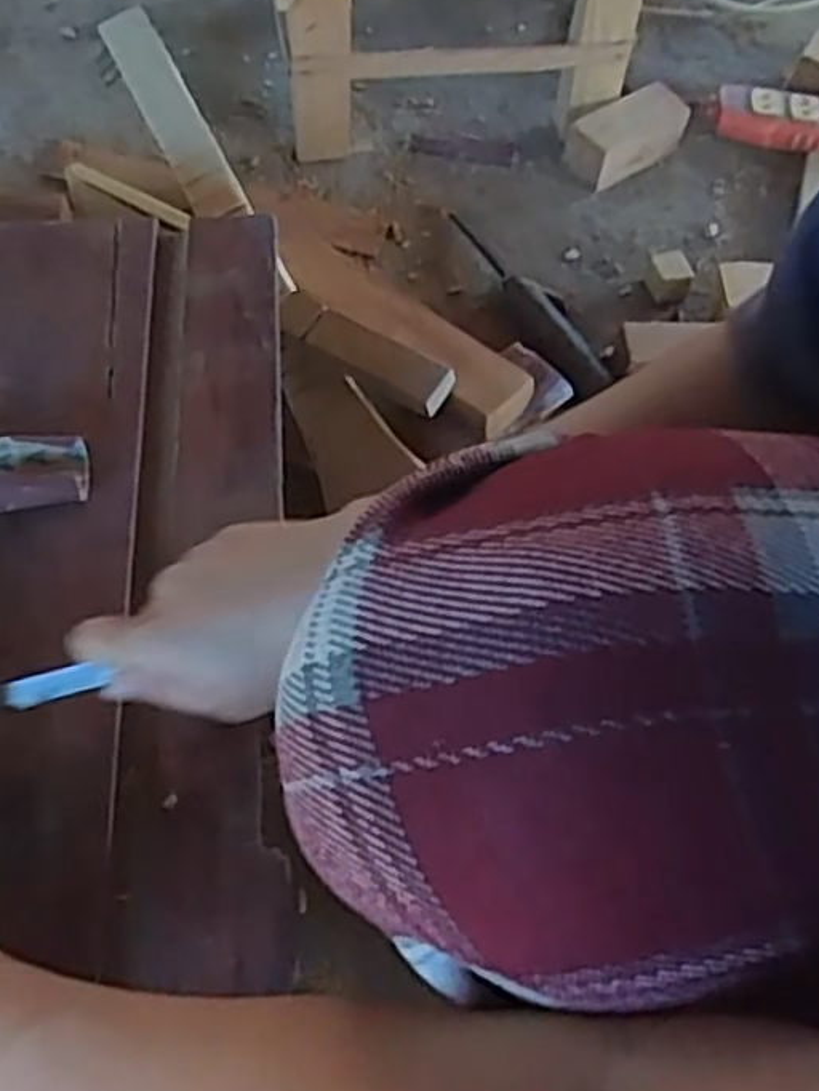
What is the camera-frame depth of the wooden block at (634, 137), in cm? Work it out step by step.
Edges: (568, 167), (688, 105)
Physical size across the line of sight ≈ 12.7 cm
Apparent size = √((688 - 568)² + (167 - 105)²) = 135 px
Focal length ≈ 1030 px
Depth = focal length × physical size / apparent size = 1030 × 12.7 / 135 = 96.9 cm
